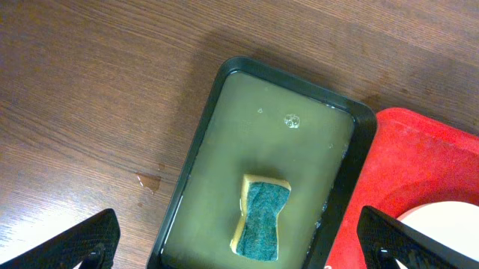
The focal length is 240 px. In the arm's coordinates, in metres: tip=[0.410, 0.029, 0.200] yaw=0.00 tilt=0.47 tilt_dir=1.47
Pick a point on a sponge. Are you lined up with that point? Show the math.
Sponge: pixel (265, 190)
Spot straight below the gripper: (231, 163)
Offset right in the image ~ 0.038 m
Offset up in the image ~ -0.028 m
Image right, in the arm's axes = (cos(yaw), sin(yaw)) = (cos(0.00), sin(0.00)) = (1.000, 0.000)
Image up, in the arm's axes = (-sin(yaw), cos(yaw)) = (0.000, 1.000)
Move = offset right * image right + offset up * image up = 0.038 * (1.000, 0.000) + (-0.028) * (0.000, 1.000) = (0.038, -0.028) m
Goal = tip + move = (0.410, 0.029) + (0.038, -0.028) = (0.448, 0.001) m
Distance to move = sqrt(0.038**2 + (-0.028)**2) = 0.047 m
Lined up (within 0.02 m)? 0.047 >= 0.02, so no
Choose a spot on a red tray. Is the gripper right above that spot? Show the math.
Red tray: pixel (420, 172)
Spot straight below the gripper: (231, 163)
Offset right in the image ~ 0.249 m
Offset up in the image ~ -0.012 m
Image right, in the arm's axes = (cos(yaw), sin(yaw)) = (cos(0.00), sin(0.00)) = (1.000, 0.000)
Image up, in the arm's axes = (-sin(yaw), cos(yaw)) = (0.000, 1.000)
Move = offset right * image right + offset up * image up = 0.249 * (1.000, 0.000) + (-0.012) * (0.000, 1.000) = (0.249, -0.012) m
Goal = tip + move = (0.410, 0.029) + (0.249, -0.012) = (0.659, 0.017) m
Distance to move = sqrt(0.249**2 + (-0.012)**2) = 0.249 m
Lined up (within 0.02 m)? 0.249 >= 0.02, so no
